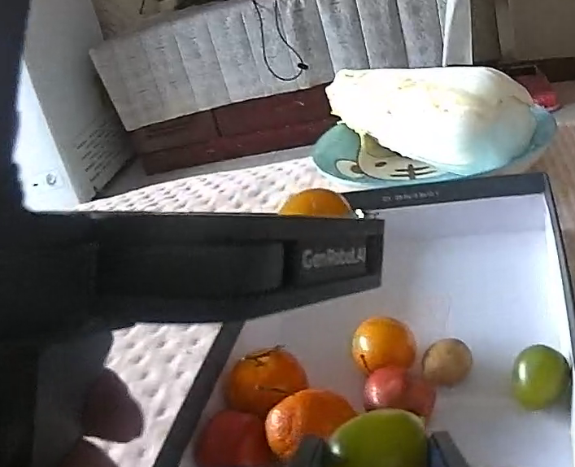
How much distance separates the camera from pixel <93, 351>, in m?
Approx. 0.135 m

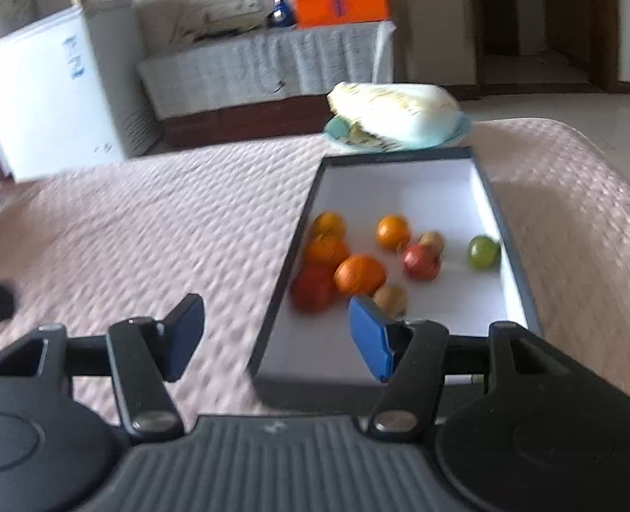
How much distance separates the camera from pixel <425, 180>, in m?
Approx. 0.449 m

